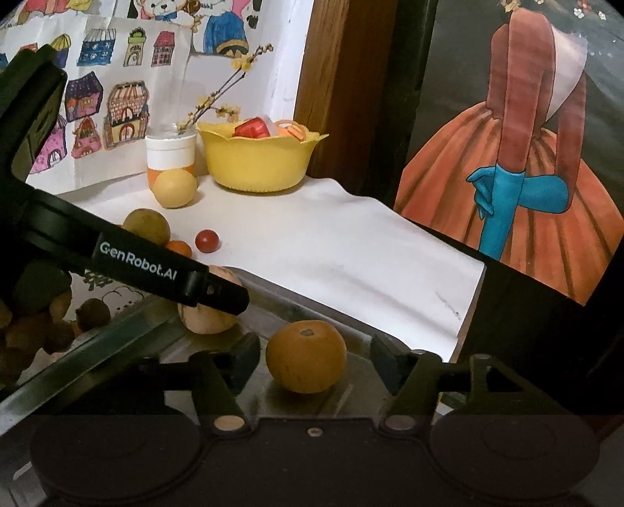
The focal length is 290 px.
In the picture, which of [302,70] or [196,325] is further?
[302,70]

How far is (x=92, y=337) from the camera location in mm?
157

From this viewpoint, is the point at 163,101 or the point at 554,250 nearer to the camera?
the point at 163,101

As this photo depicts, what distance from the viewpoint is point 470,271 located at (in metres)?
0.355

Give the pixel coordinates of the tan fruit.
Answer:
(211, 318)

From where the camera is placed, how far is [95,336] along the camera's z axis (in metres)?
0.159

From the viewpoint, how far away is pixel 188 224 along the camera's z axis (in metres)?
0.339

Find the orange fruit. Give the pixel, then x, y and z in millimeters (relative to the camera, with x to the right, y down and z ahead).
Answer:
(306, 356), at (-4, 47, 152)

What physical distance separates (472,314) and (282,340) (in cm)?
22.2

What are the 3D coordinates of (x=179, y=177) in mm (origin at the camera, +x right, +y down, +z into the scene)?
(-183, -124, 352)

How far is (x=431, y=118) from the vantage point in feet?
1.889

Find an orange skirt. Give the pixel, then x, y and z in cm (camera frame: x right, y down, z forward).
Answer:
(519,218), at (47.2, -11.6, 54.6)

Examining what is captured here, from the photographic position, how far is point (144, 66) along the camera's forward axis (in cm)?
30.5

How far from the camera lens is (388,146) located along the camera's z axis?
66.8 centimetres

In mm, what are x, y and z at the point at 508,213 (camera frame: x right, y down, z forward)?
(446, -128, 557)

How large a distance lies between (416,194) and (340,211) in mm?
336

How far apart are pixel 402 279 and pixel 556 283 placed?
1.802 feet

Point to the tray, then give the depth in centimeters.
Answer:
(117, 343), 16.8 centimeters

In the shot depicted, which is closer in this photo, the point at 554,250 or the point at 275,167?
the point at 275,167

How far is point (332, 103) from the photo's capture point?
49.5 cm

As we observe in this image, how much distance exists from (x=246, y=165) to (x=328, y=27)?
1.100ft
